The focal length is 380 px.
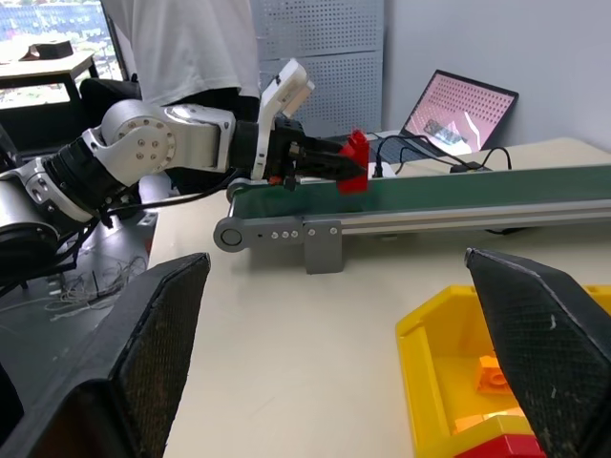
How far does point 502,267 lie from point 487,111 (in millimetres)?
1045

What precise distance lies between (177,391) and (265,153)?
1.004ft

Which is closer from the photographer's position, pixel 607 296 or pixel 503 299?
pixel 503 299

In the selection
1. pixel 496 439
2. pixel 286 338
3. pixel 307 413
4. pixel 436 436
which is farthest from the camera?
pixel 286 338

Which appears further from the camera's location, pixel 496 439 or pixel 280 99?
pixel 280 99

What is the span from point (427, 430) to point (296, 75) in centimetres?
30.1

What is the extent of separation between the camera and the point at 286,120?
37.2cm

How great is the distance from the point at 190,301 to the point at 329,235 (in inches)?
12.54

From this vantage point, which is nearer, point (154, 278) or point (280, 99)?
point (154, 278)

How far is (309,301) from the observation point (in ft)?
1.302

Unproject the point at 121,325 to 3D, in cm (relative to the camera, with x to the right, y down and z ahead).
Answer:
(-3.0, 1.7, 6.4)

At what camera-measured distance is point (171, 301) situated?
7.5 cm

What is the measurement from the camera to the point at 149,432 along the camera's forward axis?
0.213 feet

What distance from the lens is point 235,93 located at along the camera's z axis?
95.6 cm

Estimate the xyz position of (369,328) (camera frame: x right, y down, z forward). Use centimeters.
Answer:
(6.7, 9.6, 36.2)

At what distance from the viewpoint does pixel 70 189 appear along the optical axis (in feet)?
1.103

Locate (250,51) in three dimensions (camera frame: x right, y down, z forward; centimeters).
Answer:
(-12.8, -45.5, 95.9)

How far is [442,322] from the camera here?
294 mm

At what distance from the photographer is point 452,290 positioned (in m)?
0.283

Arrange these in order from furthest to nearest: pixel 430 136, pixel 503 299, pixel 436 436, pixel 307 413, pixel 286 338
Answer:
pixel 430 136 → pixel 286 338 → pixel 307 413 → pixel 436 436 → pixel 503 299

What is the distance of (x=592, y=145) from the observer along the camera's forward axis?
2.461 ft

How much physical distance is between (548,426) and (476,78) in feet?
3.786

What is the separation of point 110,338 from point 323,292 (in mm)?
355
